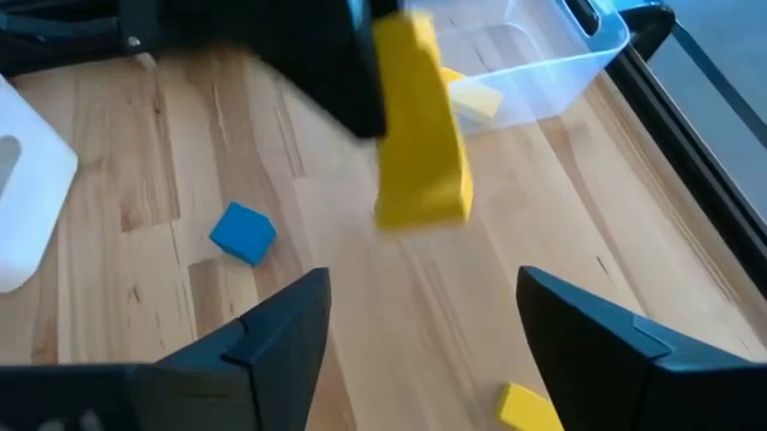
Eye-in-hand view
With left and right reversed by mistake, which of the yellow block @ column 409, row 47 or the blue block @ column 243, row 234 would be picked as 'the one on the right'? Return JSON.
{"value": "the blue block"}
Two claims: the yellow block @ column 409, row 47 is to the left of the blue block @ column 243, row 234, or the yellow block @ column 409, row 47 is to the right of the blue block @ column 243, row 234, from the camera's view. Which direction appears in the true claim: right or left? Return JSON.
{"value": "right"}
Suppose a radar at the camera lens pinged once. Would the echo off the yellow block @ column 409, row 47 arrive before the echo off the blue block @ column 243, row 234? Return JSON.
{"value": "yes"}
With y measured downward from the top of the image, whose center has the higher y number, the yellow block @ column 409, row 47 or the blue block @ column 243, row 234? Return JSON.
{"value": "the blue block"}
